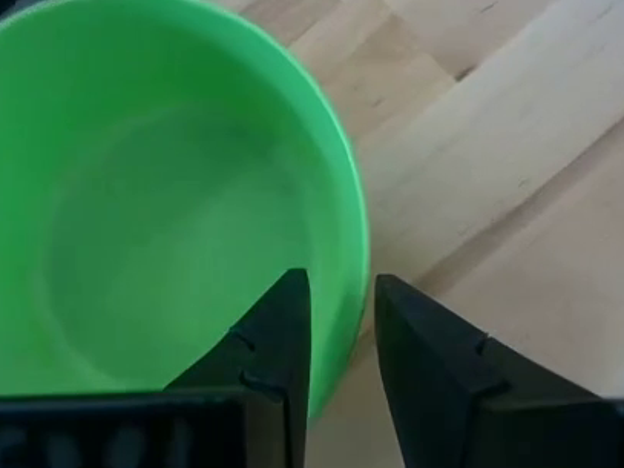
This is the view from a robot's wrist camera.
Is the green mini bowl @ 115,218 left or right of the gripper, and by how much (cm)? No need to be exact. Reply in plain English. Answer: 7 cm left to line up with the green mini bowl @ 115,218.
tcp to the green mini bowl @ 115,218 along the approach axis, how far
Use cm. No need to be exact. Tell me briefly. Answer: 4 cm more.
